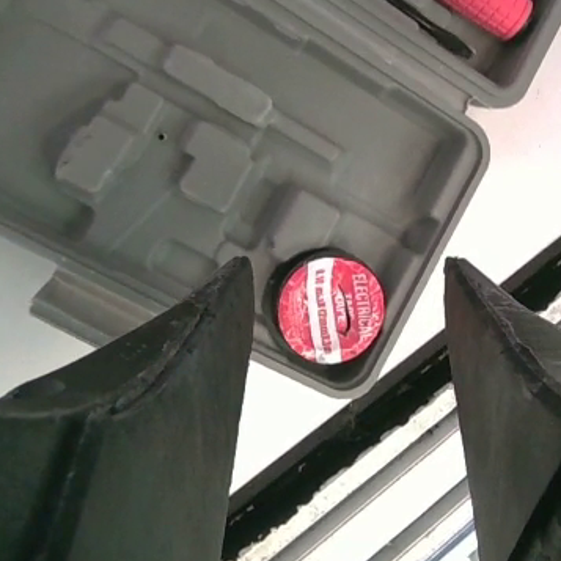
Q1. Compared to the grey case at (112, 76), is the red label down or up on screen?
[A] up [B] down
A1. [B]

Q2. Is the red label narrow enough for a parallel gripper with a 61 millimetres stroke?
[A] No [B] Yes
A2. [B]

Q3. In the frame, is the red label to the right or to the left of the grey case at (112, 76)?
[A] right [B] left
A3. [A]

